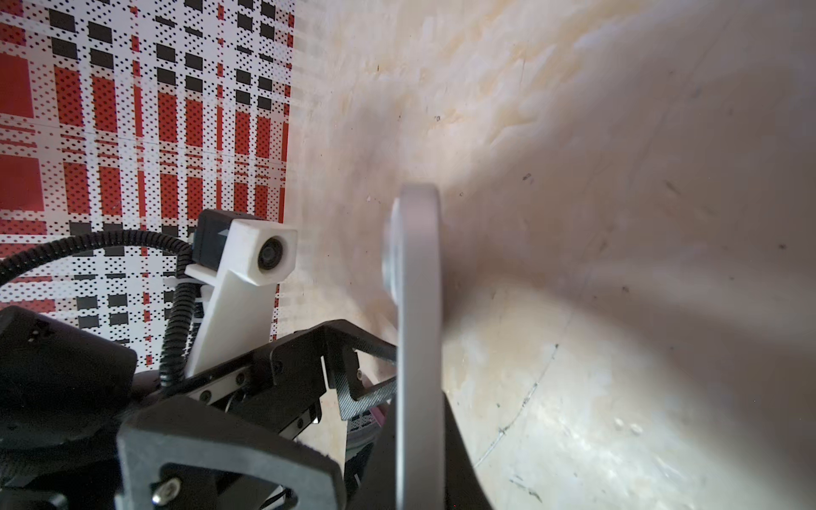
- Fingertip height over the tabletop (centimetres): 7
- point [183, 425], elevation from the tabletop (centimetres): 13
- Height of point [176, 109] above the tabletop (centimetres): 15
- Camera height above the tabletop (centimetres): 12
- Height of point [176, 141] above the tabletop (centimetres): 15
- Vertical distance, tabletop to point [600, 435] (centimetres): 0
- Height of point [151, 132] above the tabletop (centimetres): 18
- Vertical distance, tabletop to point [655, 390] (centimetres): 0
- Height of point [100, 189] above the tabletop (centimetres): 24
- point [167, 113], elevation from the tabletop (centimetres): 16
